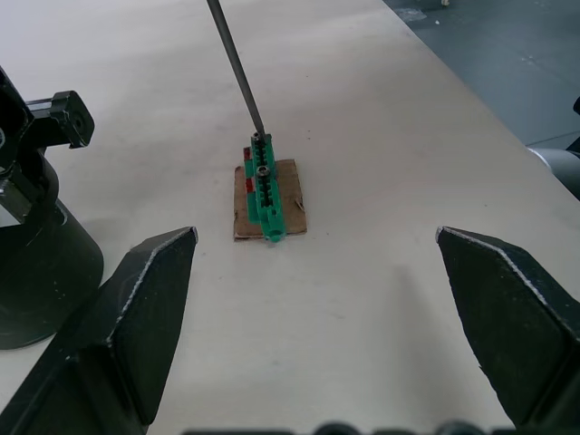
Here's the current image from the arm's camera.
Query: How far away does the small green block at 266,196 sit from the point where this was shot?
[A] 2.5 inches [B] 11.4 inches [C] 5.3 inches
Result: C
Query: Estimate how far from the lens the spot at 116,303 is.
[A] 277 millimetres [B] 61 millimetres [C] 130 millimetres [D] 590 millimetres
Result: B
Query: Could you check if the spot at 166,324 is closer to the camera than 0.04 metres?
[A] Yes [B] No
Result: B
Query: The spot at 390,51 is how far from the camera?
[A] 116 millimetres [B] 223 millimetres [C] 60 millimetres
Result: B
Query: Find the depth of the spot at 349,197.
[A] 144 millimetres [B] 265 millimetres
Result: A
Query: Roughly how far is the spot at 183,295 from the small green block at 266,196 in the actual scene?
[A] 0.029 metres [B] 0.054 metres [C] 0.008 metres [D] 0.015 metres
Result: B
